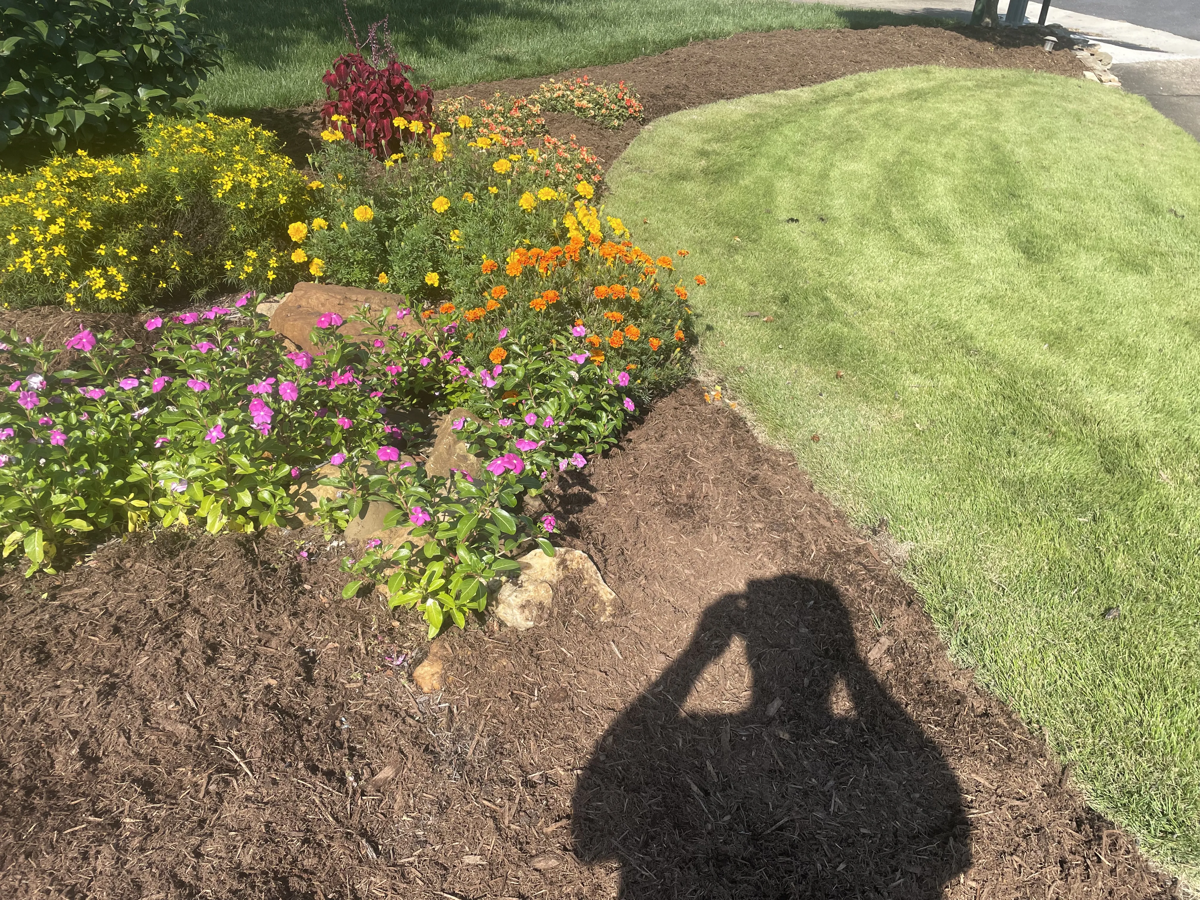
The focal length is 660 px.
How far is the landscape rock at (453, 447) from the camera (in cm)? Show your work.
Opposite edges: (449, 412), (449, 475)
Real size ≈ 30.5 cm
Apparent size = 475 − 412 = 63 px
Distance from the camera = focal length × real size / apparent size = 660 × 30.5 / 63 = 319.5 cm
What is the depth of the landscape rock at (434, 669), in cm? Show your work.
Opposite edges: (448, 645), (420, 688)
Real size ≈ 19.7 cm
Apparent size = √((448 − 420)² + (688 − 645)²) = 51 px
Distance from the camera = focal length × real size / apparent size = 660 × 19.7 / 51 = 254.9 cm
